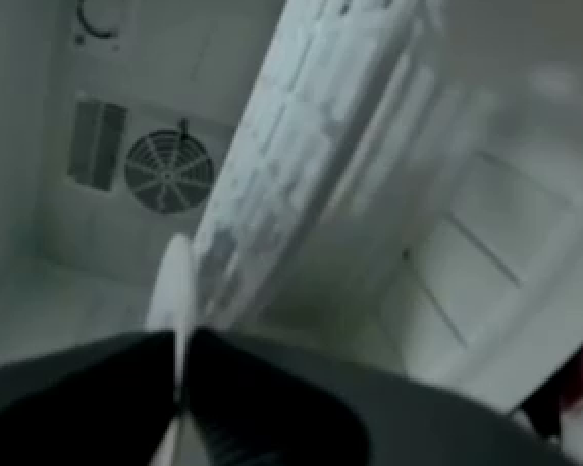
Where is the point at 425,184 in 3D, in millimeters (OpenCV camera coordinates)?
(139, -47, 326)

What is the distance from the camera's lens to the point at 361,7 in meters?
0.094

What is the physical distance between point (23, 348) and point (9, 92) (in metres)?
0.231

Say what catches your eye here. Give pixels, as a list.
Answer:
- wire shelf (337, 121)

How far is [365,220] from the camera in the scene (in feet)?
1.121

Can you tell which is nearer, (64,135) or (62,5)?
(62,5)

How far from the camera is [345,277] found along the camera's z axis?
372 millimetres

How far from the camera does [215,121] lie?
9.42 inches

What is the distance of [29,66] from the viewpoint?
0.489ft

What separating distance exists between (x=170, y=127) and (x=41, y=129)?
0.123 metres

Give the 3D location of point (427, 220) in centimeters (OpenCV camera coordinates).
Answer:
(13.6, -1.0, 32.0)

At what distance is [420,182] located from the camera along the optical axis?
32.5 centimetres

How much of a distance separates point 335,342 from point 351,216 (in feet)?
0.518

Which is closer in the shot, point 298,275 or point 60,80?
point 60,80

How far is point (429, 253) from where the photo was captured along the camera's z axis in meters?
0.309

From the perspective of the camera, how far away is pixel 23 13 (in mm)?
116

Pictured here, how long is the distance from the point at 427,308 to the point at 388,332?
0.051 m

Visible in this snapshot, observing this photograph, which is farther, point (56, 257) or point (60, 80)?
point (56, 257)
